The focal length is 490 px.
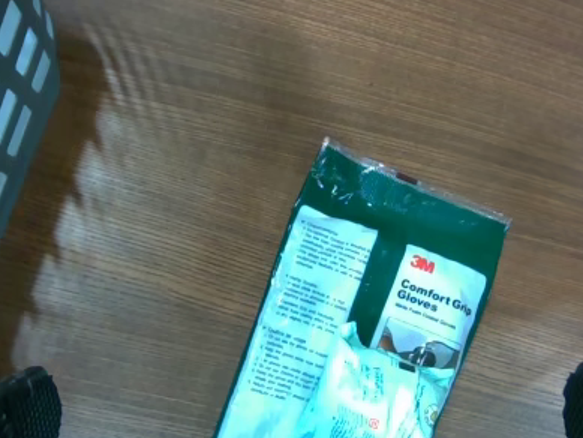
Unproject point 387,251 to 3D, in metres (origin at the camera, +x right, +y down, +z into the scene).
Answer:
(0.060, 0.020, 0.298)

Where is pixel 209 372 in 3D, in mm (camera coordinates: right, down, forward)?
(-50, 93, 296)

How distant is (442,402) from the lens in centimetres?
28.1

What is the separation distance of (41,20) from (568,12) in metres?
0.348

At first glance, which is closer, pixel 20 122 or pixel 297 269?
pixel 20 122

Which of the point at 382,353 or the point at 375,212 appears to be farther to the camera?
the point at 375,212

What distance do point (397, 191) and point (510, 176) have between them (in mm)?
86

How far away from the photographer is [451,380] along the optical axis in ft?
0.949

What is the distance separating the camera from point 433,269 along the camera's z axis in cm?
30.0

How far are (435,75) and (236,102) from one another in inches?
5.44

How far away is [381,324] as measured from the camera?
0.293 meters

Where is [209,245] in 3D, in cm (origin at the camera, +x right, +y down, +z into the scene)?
(-5.1, 1.6, 30.6)

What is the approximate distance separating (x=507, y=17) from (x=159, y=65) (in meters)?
0.246

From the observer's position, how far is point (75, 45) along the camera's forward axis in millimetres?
313

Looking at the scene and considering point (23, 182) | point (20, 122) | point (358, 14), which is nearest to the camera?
point (20, 122)

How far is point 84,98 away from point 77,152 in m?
0.035

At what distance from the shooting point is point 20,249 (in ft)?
0.970

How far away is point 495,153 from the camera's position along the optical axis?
0.330m

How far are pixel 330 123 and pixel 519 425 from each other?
0.233 metres

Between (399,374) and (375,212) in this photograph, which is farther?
(375,212)

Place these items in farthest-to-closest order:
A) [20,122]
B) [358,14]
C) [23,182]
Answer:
[358,14] > [23,182] > [20,122]

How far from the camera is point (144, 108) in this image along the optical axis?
1.025 feet

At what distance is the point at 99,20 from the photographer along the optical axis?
31.7cm
